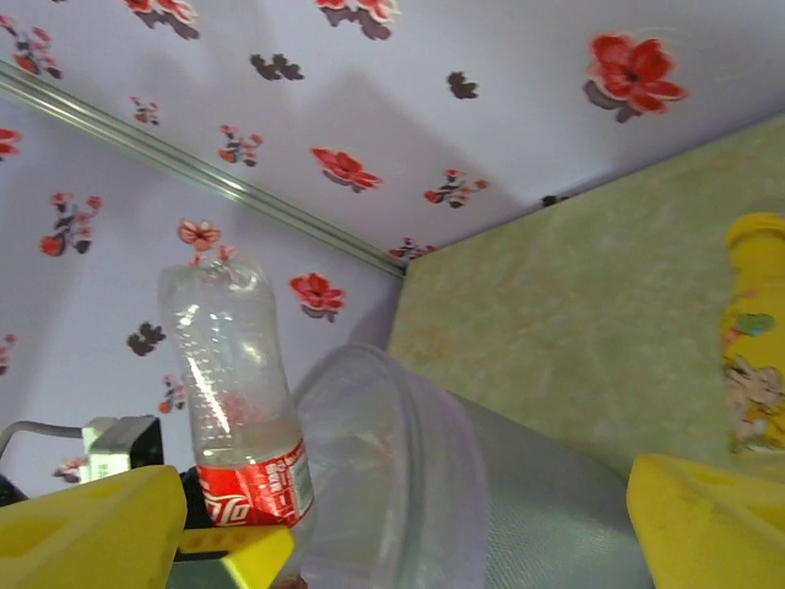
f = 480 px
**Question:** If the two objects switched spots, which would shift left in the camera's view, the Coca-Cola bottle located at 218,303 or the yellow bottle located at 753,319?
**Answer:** The yellow bottle.

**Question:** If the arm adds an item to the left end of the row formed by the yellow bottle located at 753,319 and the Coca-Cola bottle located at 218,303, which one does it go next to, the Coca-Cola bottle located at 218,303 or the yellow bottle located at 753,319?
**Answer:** The Coca-Cola bottle.

